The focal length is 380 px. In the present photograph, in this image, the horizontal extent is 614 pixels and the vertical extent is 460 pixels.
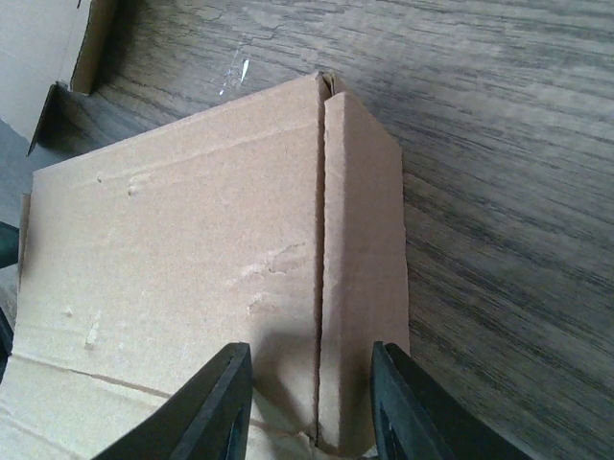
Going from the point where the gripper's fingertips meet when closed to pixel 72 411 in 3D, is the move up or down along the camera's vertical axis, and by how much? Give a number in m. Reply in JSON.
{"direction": "down", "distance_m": 0.035}

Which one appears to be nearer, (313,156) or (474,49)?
(313,156)

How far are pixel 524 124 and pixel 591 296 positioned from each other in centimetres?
5.3

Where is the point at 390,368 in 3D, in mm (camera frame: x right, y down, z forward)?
(18, 29, 77)

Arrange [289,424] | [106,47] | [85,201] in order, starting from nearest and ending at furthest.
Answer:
[289,424]
[85,201]
[106,47]

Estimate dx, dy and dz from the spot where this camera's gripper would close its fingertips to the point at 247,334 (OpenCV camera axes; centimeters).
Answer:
(-1.7, -0.7, 0.3)

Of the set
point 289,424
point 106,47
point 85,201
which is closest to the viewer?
point 289,424

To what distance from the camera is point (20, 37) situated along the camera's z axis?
0.366 meters

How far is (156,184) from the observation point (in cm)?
12.9

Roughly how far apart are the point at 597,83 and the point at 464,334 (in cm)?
8.2

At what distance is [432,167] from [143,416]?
12.5cm

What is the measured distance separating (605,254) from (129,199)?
0.152 meters

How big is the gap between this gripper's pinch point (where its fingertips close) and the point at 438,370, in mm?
51

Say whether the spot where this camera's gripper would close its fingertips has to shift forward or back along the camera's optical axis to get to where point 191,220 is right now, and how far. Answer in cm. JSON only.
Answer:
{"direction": "forward", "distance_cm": 2.1}

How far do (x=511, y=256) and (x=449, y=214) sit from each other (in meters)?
0.023

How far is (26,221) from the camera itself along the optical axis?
0.191 m

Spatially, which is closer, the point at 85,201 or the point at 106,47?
the point at 85,201

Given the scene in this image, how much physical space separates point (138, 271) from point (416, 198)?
0.100m

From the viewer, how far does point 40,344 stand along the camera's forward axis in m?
0.163

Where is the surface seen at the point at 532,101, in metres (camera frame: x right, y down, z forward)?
(0.070, -0.039, 0.113)

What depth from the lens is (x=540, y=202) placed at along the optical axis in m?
0.110

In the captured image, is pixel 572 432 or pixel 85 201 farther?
pixel 85 201

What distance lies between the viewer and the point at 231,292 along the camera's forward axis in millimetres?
103

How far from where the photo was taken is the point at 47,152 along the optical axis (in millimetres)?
312

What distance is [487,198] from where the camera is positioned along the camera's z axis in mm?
118

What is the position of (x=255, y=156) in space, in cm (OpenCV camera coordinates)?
(-1.4, -2.0, 10.4)

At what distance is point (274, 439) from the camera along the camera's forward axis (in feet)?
0.288
